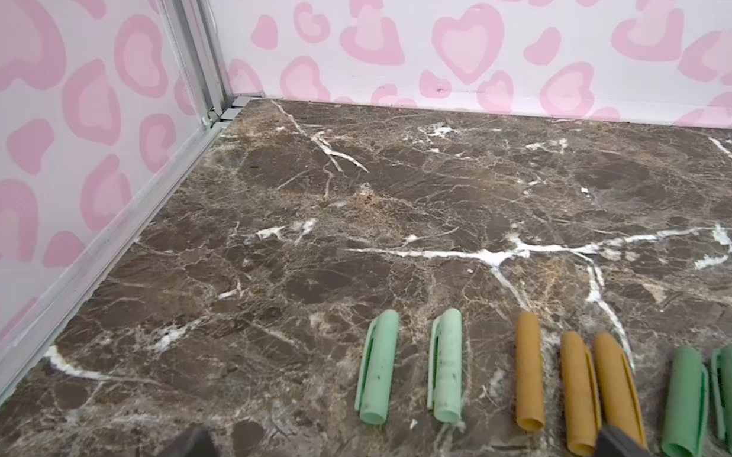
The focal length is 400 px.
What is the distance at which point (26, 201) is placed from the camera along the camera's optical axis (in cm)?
31.2

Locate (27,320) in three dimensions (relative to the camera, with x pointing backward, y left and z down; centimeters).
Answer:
(-31.5, 24.5, 6.2)

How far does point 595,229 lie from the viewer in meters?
0.281

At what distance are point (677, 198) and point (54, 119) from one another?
494 millimetres

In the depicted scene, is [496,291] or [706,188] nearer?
[496,291]

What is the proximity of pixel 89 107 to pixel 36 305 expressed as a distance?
6.04 inches

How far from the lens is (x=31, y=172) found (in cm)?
31.4

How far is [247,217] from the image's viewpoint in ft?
1.025

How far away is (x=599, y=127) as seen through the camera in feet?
1.247

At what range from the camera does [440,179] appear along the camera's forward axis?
33.3cm

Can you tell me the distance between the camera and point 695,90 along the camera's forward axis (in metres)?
0.386

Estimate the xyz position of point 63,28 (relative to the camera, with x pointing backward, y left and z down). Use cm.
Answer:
(-32.6, 23.1, -14.5)

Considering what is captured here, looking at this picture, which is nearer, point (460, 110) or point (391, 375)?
point (391, 375)

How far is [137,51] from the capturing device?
1.295ft

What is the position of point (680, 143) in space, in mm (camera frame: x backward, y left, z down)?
(-353, -302, -77)

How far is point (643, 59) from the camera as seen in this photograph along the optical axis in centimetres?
38.0

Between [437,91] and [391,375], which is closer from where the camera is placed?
[391,375]

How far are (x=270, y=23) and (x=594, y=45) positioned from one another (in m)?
0.342

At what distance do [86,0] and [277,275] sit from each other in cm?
27.3

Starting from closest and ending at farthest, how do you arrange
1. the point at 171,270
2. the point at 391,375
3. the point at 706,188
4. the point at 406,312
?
the point at 391,375, the point at 406,312, the point at 171,270, the point at 706,188

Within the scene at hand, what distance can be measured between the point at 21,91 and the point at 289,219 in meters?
0.202

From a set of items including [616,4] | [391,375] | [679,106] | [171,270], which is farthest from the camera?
[679,106]

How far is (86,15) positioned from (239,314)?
275mm
